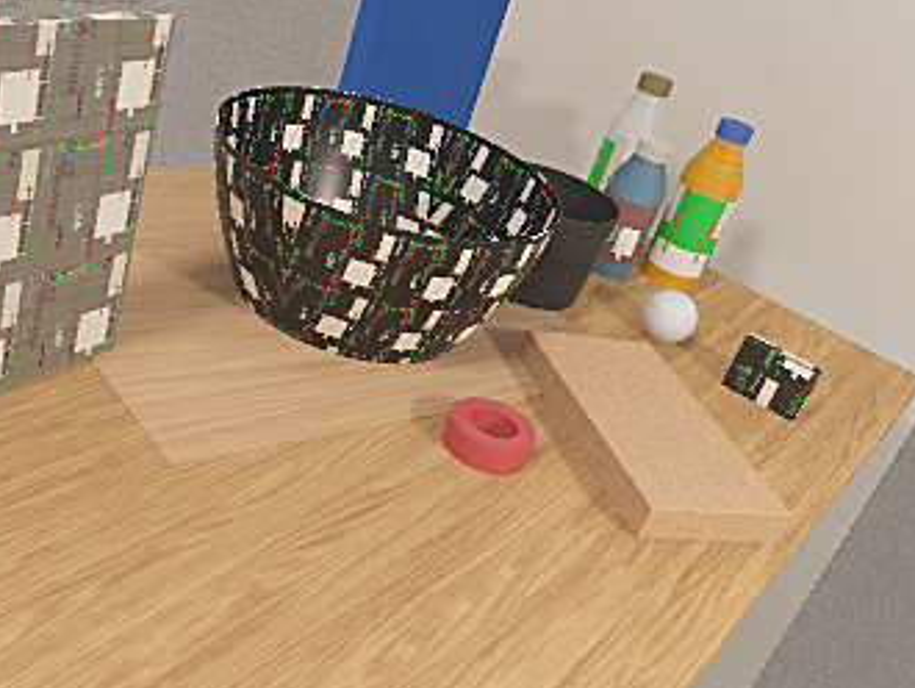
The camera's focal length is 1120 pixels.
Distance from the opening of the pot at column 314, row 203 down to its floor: 11.0 centimetres
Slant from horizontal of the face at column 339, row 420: 2°
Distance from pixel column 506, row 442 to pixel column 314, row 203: 18.3 centimetres
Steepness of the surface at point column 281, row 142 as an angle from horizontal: 74°
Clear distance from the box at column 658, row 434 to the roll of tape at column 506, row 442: 4.1 centimetres
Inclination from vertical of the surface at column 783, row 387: 0°
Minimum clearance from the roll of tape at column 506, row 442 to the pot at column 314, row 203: 5.2 centimetres
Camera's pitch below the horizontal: 27°
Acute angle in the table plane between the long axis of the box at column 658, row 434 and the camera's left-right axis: 71°
